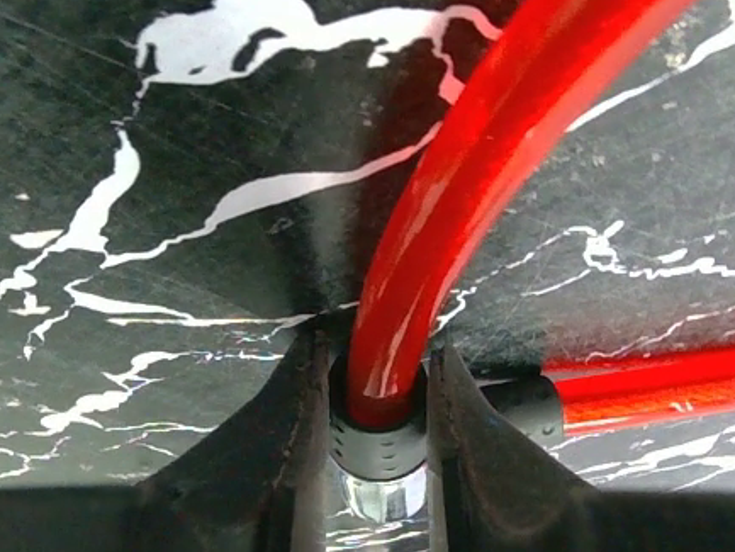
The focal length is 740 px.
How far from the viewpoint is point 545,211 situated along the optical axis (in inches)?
4.51

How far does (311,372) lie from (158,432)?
0.271ft

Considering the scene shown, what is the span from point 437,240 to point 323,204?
19 millimetres

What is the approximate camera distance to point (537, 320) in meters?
0.148

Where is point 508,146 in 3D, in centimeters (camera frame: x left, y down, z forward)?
(-1.7, -1.6, 8.8)

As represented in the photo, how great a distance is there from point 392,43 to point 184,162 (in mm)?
33

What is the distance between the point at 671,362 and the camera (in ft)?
0.555

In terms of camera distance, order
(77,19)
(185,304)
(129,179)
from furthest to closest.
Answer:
(185,304) > (129,179) > (77,19)

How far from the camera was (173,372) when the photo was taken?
157mm

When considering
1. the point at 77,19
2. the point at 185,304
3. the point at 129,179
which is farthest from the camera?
the point at 185,304

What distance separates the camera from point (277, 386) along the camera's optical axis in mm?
114

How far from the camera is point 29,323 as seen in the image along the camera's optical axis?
0.440 feet

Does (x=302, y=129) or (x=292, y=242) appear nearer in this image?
(x=302, y=129)

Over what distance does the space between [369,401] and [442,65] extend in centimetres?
6.6

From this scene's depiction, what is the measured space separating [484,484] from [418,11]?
0.168ft

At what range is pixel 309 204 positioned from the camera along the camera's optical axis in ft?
0.358

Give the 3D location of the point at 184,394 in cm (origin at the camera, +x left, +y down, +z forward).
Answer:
(4.1, 2.7, 16.7)

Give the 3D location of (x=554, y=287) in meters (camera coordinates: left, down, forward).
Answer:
(-0.035, 0.002, 0.137)

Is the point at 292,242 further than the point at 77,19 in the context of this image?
Yes

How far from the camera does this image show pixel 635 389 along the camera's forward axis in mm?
169

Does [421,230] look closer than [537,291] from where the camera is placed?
Yes

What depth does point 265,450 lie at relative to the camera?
0.290 feet

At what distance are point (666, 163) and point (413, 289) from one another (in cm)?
4.2
